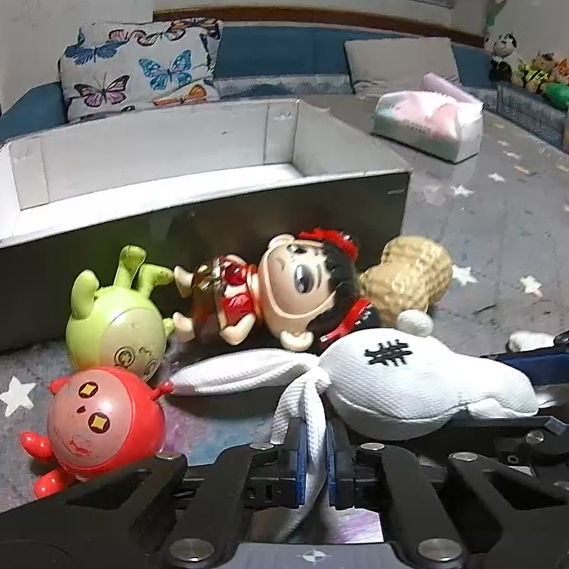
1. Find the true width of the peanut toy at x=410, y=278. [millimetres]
about 44 millimeters
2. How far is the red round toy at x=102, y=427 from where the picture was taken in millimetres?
about 131 millimeters
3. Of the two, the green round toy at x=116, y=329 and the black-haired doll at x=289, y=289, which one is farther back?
the black-haired doll
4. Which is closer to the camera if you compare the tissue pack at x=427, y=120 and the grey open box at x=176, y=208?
the grey open box
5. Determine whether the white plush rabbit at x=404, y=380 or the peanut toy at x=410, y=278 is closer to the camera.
the white plush rabbit
